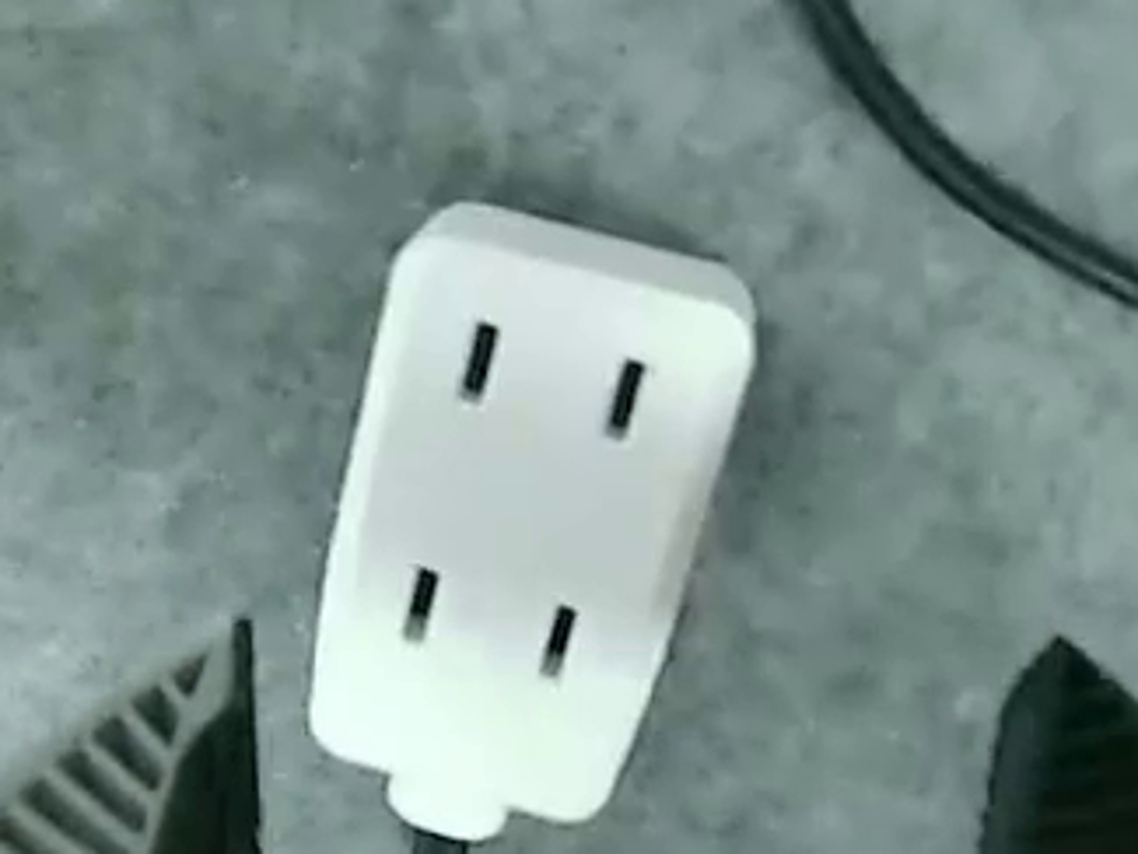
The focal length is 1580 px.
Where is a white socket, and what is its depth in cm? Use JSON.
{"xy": [533, 509], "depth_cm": 13.5}
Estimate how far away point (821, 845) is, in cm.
15.4
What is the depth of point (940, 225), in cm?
14.0
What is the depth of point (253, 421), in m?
0.16
